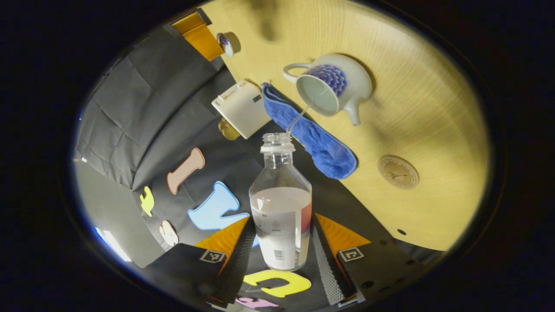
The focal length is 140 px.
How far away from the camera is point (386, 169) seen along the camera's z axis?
228 millimetres

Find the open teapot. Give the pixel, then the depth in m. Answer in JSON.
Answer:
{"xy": [331, 86], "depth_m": 0.104}

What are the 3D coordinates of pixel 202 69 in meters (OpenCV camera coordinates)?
(-0.371, -0.494, 0.467)

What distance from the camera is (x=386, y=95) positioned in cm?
11.8

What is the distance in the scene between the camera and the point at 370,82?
4.35 inches

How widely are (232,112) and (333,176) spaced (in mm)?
418

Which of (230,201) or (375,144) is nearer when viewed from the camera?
(375,144)

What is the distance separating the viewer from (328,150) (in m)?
0.374

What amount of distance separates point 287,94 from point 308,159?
0.339 m

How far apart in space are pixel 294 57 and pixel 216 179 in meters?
0.611

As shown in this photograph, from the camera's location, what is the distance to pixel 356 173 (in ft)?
1.197

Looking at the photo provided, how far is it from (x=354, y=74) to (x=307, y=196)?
0.147 metres

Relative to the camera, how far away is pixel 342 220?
1.604 ft

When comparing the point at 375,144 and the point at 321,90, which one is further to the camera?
the point at 375,144

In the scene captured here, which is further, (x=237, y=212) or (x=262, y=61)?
(x=237, y=212)

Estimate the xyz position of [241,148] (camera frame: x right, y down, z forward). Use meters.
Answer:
(-0.172, -0.052, 0.631)

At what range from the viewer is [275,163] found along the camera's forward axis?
0.116 metres

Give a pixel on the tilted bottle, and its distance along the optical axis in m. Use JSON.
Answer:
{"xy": [281, 216], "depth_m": 0.099}
